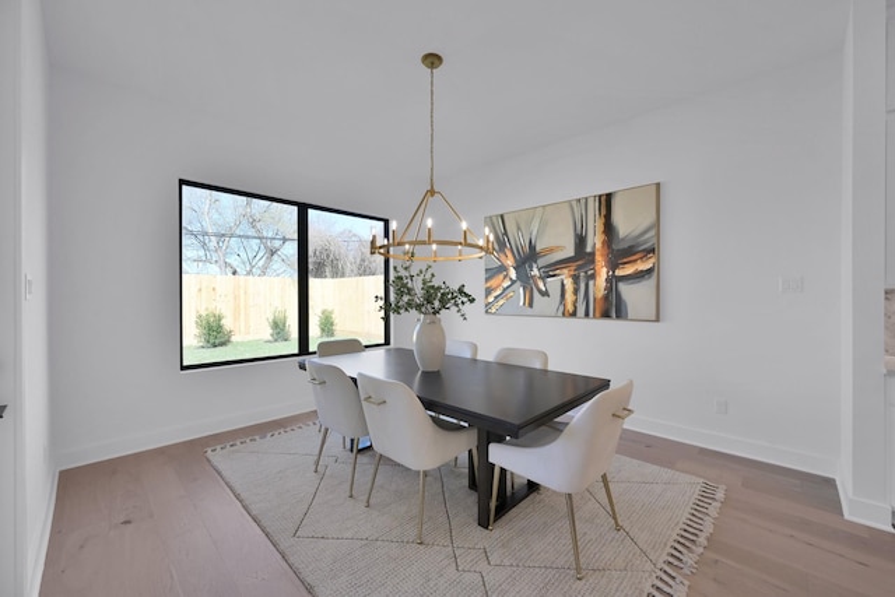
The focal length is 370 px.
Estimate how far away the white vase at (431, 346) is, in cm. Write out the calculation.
Opposite edges: (429, 314), (429, 371)
Physical size ≈ 37.8 cm
Size in the image = 371 - 314 = 57 px
Distance = focal length · physical size / size in the image = 370 · 37.8 / 57 = 245.4 cm
